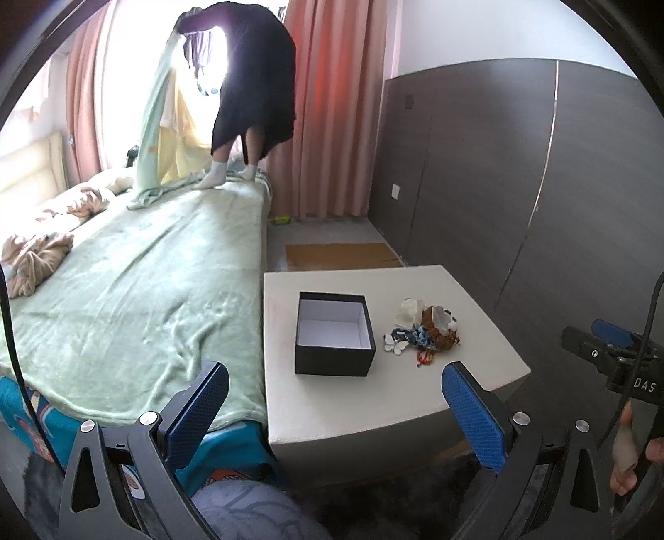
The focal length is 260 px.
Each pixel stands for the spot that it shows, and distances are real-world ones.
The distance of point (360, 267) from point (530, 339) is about 39in.
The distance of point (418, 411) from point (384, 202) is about 65in.
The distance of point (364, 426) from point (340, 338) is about 6in.
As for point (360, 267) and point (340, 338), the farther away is point (360, 267).
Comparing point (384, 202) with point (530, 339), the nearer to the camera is point (530, 339).
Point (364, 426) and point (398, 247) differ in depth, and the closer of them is point (364, 426).
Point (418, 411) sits 12in from the camera.
